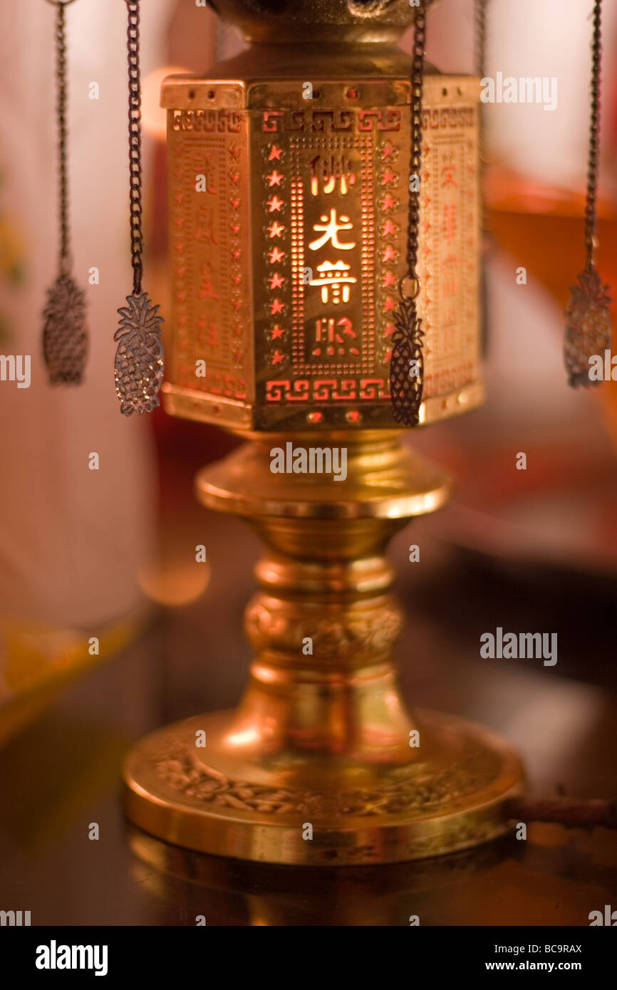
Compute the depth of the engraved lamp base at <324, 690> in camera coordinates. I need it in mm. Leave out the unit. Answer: 499
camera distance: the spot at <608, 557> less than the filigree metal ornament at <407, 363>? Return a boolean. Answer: false
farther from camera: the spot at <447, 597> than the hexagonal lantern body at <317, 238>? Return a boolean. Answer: true
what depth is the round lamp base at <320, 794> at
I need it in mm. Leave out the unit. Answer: 488
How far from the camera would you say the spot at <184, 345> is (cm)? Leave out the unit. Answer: 49.4
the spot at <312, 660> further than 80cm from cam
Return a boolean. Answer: false
